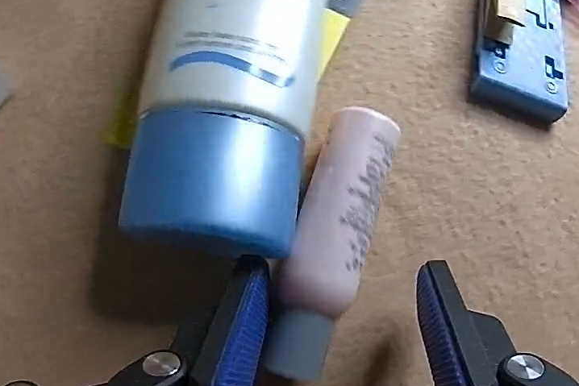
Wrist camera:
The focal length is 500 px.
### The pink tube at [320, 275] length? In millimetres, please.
Best guess, 71 mm.

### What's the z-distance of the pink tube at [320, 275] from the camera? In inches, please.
Its depth is about 4.4 in.

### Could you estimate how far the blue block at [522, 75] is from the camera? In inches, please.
It's roughly 6.5 in from the lens.

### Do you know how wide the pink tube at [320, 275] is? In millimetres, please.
18 mm, roughly.

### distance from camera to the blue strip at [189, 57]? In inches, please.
It's roughly 4.6 in from the lens.

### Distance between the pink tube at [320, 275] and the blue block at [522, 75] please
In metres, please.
Straight line: 0.102 m.

